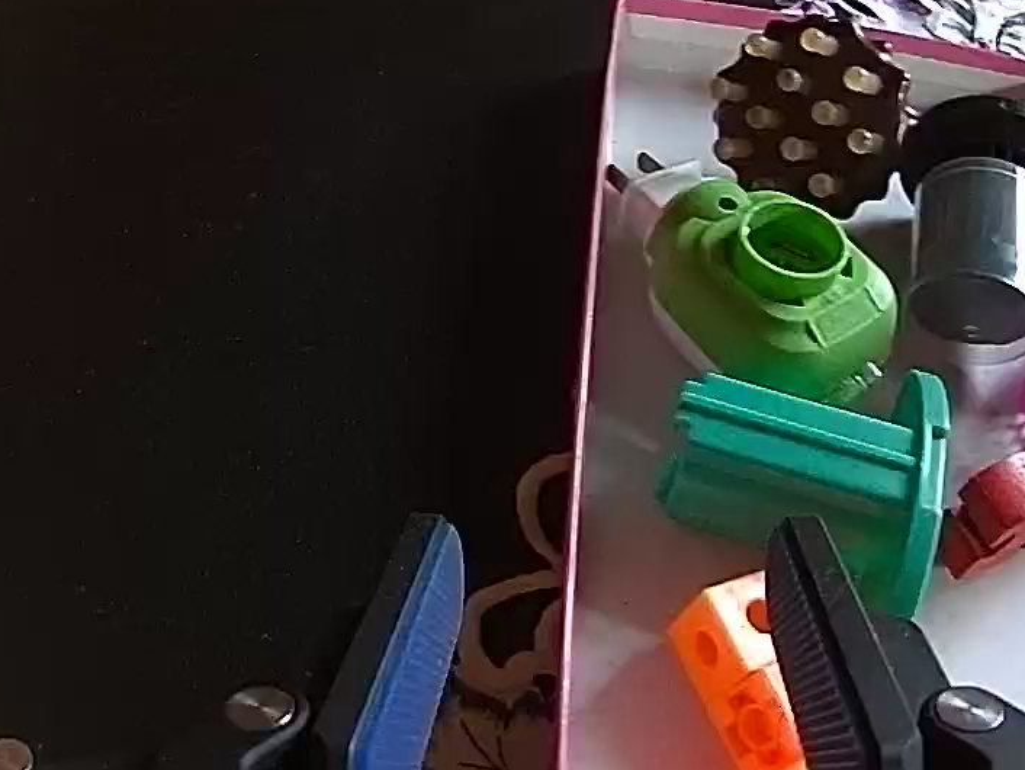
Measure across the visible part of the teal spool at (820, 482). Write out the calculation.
Real size ≈ 6.0 cm
Endpoints: (663, 460), (942, 500)
Apparent size = √((942 - 663)² + (500 - 460)²) = 282 px
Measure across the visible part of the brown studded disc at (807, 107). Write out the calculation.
Real size ≈ 5.9 cm
Endpoints: (714, 78), (901, 136)
Apparent size = √((901 - 714)² + (136 - 78)²) = 196 px
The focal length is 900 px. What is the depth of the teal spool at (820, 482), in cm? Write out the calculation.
Depth = focal length × real size / apparent size = 900 × 6.0 / 282 = 19.1 cm
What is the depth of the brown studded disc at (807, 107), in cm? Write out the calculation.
Depth = focal length × real size / apparent size = 900 × 5.9 / 196 = 27.1 cm
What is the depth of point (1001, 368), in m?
0.248
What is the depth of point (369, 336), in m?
0.236
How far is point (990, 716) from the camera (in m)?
0.070
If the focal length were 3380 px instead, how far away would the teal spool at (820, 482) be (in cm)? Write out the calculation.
Depth = focal length × real size / apparent size = 3380 × 6.0 / 282 = 71.9 cm
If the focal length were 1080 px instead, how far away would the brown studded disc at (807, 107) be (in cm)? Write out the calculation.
Depth = focal length × real size / apparent size = 1080 × 5.9 / 196 = 32.5 cm
